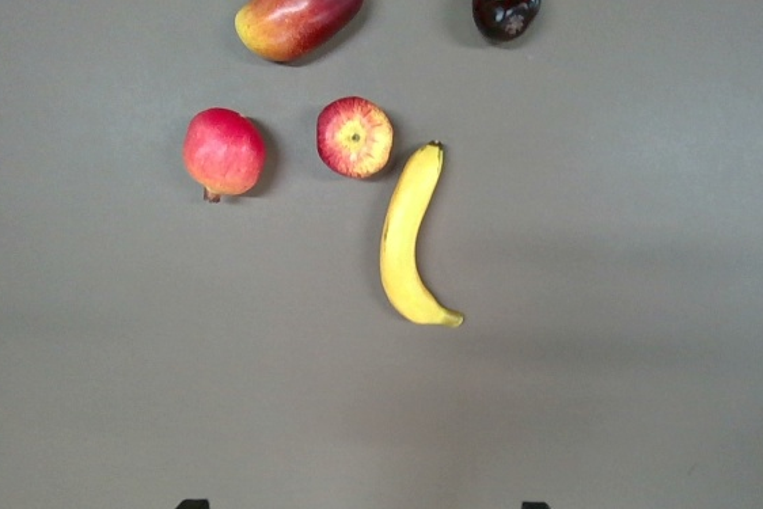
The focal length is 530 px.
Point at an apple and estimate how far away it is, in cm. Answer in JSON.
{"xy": [356, 130], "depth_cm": 47.5}
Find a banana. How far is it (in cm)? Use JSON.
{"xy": [407, 293], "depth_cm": 54.2}
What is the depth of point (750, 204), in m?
0.544
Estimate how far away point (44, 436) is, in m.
0.636
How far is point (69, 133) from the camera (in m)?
0.540
